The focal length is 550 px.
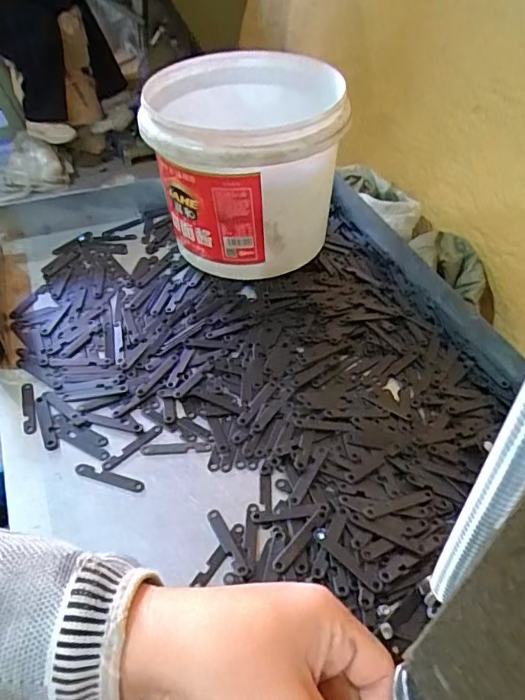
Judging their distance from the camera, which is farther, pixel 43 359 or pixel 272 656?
pixel 43 359

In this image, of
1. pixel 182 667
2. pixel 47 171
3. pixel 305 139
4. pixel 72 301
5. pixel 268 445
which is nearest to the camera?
pixel 182 667

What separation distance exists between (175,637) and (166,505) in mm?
150

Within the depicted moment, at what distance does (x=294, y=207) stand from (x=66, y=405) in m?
0.26

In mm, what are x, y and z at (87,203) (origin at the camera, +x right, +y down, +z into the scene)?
(-200, -167, 625)

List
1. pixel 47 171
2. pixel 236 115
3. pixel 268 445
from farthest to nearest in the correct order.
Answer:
pixel 47 171 > pixel 236 115 > pixel 268 445

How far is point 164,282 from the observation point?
21.33 inches

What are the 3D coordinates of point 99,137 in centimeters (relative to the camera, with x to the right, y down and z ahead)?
(-67.1, -87.6, 225.0)

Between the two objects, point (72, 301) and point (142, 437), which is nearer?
point (142, 437)

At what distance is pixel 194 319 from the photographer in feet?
1.66

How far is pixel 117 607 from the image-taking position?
0.23m

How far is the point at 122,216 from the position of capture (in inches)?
24.81

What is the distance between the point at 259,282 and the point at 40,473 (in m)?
0.27

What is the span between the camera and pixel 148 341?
19.02 inches

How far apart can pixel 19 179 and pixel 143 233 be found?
1.79 metres

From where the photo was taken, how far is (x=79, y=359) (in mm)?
469

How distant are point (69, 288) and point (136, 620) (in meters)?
0.37

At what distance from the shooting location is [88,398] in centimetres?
43.6

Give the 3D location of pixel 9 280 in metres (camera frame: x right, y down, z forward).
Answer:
(-0.256, -0.071, 0.553)

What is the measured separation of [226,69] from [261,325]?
10.80 inches

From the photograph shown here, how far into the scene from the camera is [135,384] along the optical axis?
1.468 ft

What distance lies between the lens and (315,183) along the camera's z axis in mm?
485
